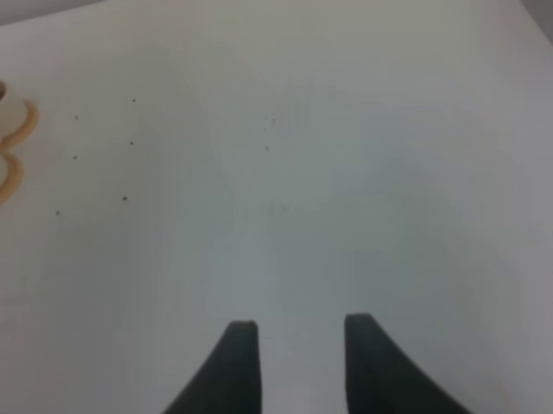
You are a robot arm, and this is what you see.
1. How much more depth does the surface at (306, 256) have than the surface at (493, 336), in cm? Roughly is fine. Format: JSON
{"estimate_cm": 5}
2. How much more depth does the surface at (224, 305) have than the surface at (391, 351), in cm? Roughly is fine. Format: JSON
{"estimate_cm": 22}
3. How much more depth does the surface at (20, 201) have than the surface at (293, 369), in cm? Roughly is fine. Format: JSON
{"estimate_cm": 11}
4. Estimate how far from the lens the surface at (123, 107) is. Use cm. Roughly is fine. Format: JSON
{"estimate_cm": 45}
